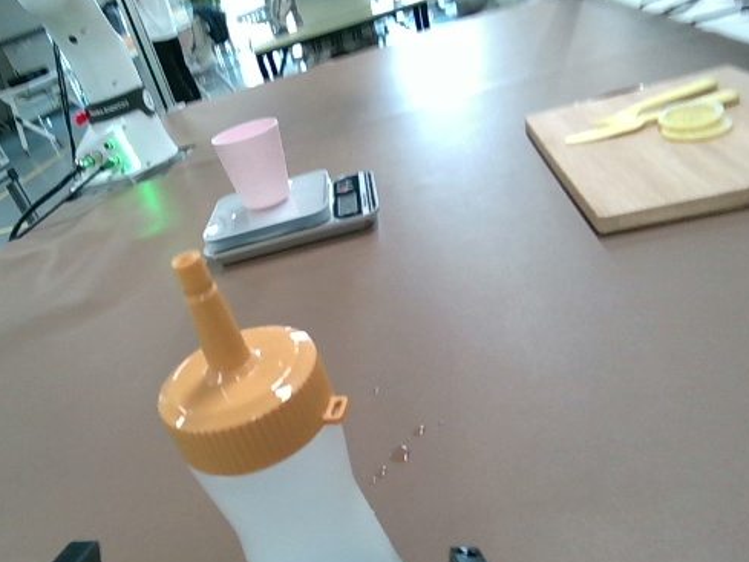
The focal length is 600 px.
the pink cup tip-to-tip length: 4.0 inches
closer to camera (the pink cup vs the ribbed orange cap): The ribbed orange cap
the scale seen at (323, 209) camera distance: 25.3 inches
object width the pink cup: 2.6 inches
